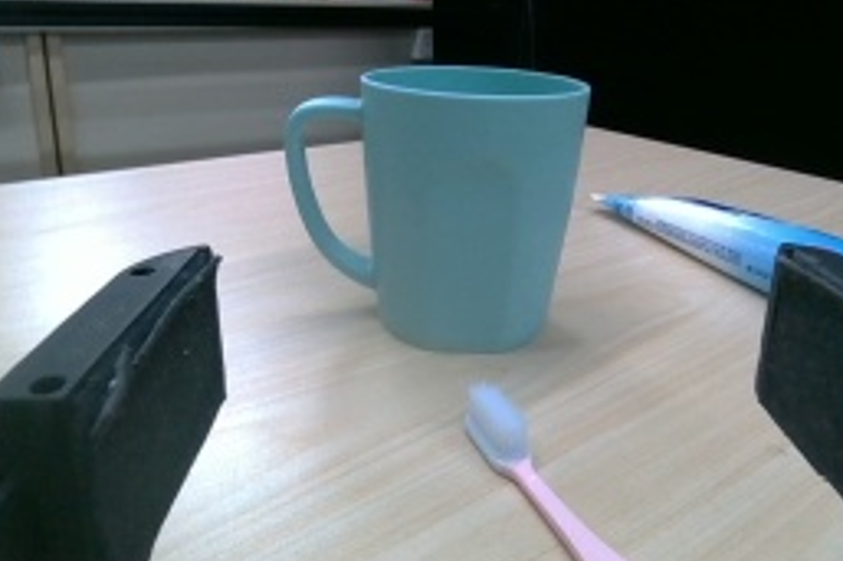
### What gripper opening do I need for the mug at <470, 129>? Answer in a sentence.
I'd say 0.107 meters.

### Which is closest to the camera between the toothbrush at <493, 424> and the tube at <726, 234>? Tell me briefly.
Closer: the toothbrush

